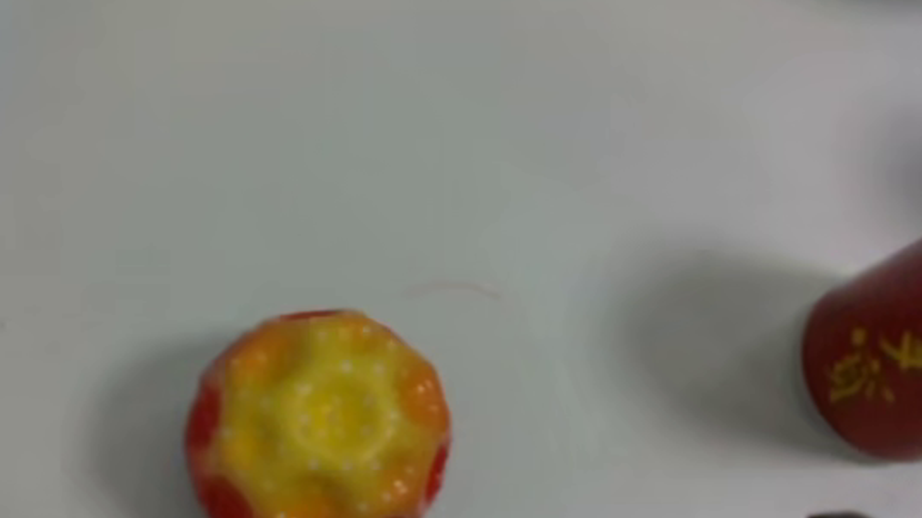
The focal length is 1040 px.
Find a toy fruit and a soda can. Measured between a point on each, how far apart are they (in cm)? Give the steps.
Toy fruit: pixel (319, 434), depth ≈ 24.0 cm
Soda can: pixel (878, 350), depth ≈ 30.3 cm
Gap across the image ≈ 15.7 cm
Depth gap = 30.3 - 24.0 = 6.3 cm
Straight-line distance = sqrt(gap across the image^2 + depth gap^2) = sqrt(15.7^2 + 6.3^2) = 16.9 cm
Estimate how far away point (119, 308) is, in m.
0.305
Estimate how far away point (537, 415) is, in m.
0.320
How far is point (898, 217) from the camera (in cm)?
36.9
